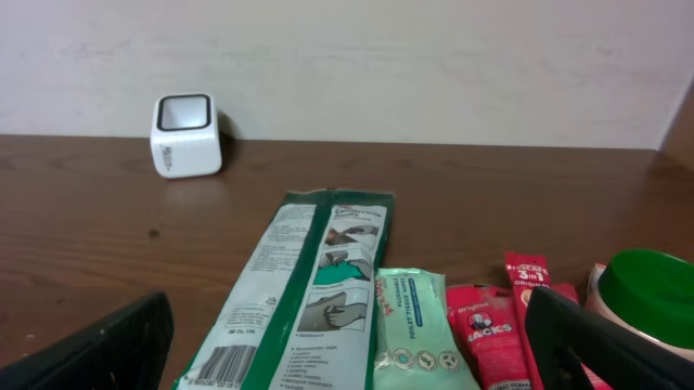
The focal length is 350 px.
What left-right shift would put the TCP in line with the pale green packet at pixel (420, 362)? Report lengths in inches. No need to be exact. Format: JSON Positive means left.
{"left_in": -2}

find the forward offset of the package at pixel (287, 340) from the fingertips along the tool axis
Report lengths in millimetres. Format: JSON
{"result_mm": 113}

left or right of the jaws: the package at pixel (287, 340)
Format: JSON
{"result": "left"}

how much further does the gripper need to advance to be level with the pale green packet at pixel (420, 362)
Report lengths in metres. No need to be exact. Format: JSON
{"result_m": 0.09}

